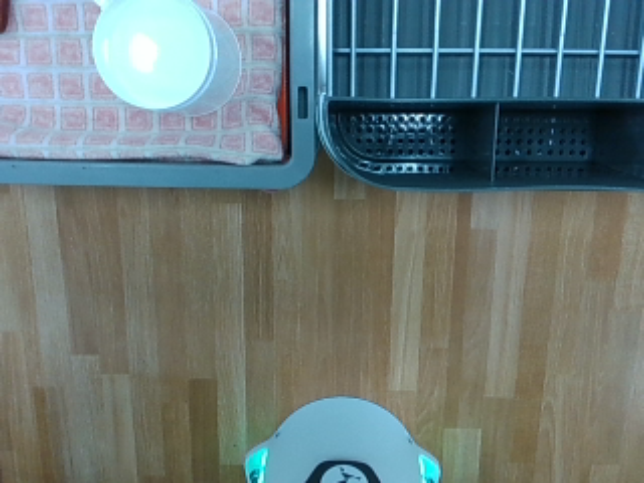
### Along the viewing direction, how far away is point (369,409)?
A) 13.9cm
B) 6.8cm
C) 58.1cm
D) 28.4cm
C

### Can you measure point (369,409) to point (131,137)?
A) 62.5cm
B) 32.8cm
B

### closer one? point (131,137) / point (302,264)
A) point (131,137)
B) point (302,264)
A

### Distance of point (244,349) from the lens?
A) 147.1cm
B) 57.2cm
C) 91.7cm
B

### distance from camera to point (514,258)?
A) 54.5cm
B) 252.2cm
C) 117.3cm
A

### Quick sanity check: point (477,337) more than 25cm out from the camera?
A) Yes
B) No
A

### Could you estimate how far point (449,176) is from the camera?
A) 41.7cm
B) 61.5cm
A

